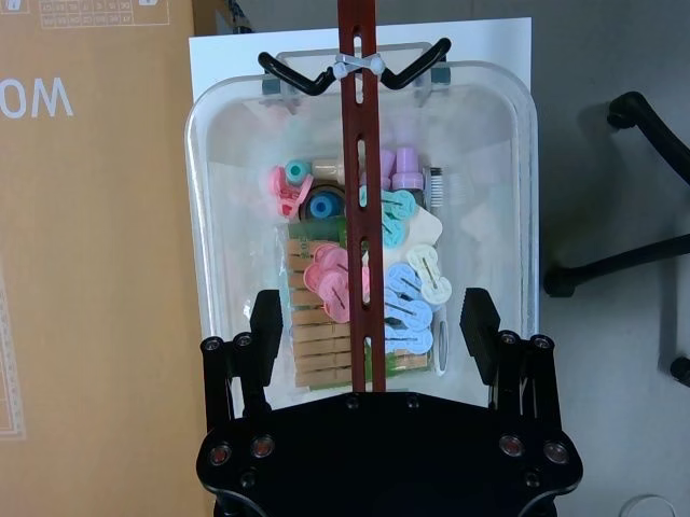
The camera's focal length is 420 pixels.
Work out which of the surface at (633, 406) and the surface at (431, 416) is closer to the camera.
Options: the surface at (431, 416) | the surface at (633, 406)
the surface at (431, 416)
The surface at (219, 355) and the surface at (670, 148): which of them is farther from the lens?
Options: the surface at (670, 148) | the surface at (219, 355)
the surface at (670, 148)
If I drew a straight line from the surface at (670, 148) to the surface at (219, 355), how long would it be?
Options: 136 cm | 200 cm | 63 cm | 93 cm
93 cm
